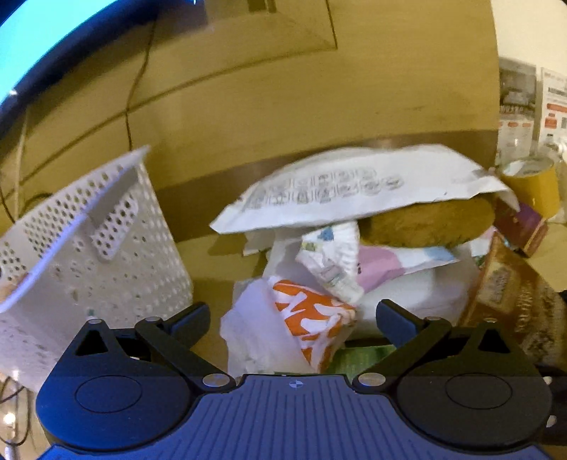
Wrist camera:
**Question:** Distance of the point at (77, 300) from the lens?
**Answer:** 10.0 cm

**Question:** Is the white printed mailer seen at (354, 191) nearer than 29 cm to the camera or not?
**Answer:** Yes

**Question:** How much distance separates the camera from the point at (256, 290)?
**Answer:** 16.2 cm

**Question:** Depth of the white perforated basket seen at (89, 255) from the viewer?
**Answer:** 11.4 cm

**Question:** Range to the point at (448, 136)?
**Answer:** 29.5 cm

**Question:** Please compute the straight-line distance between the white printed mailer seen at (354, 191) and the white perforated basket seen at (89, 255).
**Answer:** 18.8 cm

